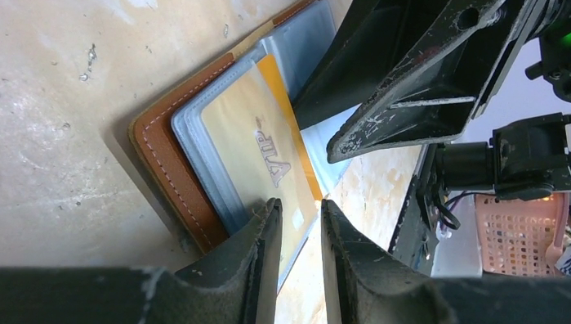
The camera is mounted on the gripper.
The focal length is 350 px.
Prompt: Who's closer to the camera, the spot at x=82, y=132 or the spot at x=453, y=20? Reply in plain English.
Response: Of the spot at x=82, y=132 and the spot at x=453, y=20, the camera is closer to the spot at x=82, y=132.

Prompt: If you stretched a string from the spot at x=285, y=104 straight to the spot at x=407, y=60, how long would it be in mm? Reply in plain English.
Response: From the spot at x=285, y=104 to the spot at x=407, y=60 it is 57 mm.

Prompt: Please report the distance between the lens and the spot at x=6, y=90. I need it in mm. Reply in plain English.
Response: The z-distance from the camera to the spot at x=6, y=90 is 85 mm.

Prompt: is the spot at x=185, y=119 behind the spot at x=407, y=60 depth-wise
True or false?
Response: false

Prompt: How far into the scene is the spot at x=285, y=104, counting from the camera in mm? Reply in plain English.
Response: The spot at x=285, y=104 lies at roughly 167 mm from the camera.

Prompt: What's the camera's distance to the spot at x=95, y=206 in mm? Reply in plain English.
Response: The distance from the camera to the spot at x=95, y=206 is 101 mm.

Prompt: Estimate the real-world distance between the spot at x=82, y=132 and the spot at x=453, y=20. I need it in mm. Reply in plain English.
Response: The segment joining the spot at x=82, y=132 and the spot at x=453, y=20 has a length of 142 mm.

